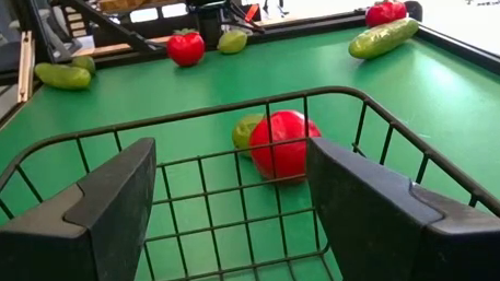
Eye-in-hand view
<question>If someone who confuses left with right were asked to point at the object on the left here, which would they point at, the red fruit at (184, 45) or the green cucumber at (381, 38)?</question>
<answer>the green cucumber</answer>
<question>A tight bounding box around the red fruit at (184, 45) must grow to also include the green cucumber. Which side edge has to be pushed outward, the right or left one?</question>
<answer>right</answer>
